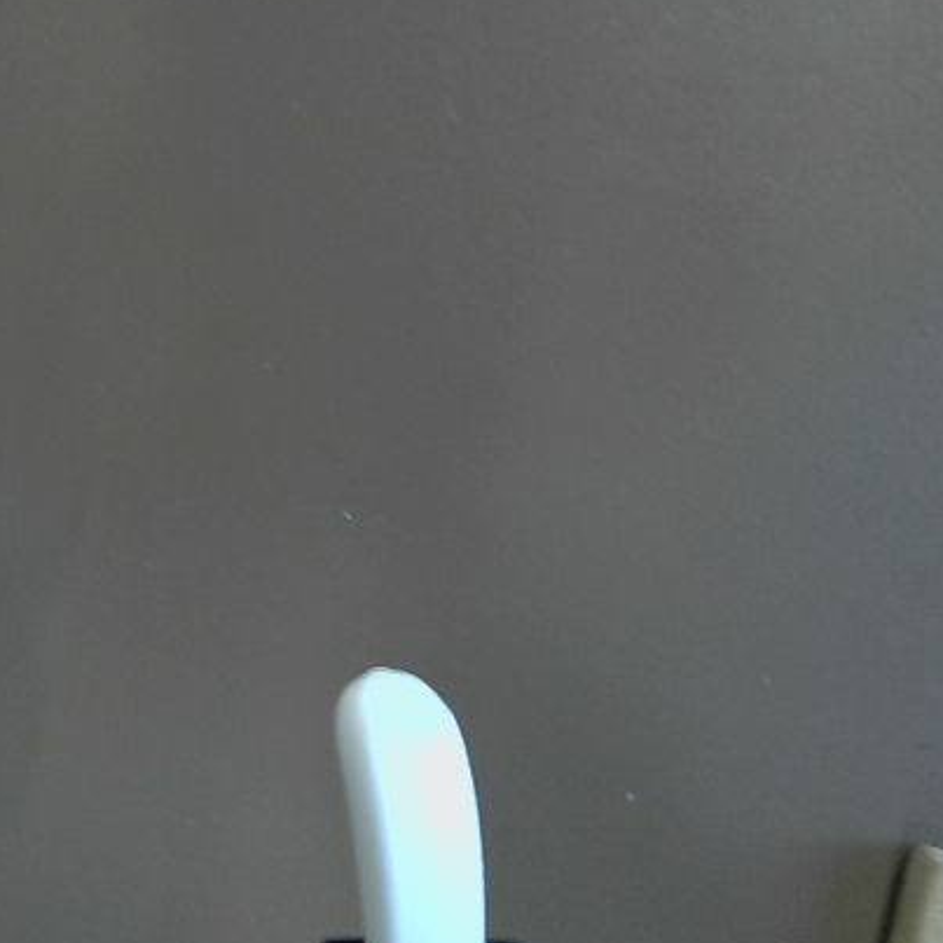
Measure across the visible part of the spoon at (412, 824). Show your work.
Actual size ≈ 1.6 cm
Edge pixels: (351, 833), (478, 815)
Size in the image = √((478 - 351)² + (833 - 815)²) = 128 px
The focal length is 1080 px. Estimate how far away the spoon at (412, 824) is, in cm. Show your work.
Distance = focal length × actual size / size in the image = 1080 × 1.6 / 128 = 13.5 cm
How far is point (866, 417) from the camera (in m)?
0.334
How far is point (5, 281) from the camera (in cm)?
37.4
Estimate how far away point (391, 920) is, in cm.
12.9
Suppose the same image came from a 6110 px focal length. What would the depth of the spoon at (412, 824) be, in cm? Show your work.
Distance = focal length × actual size / size in the image = 6110 × 1.6 / 128 = 76.4 cm
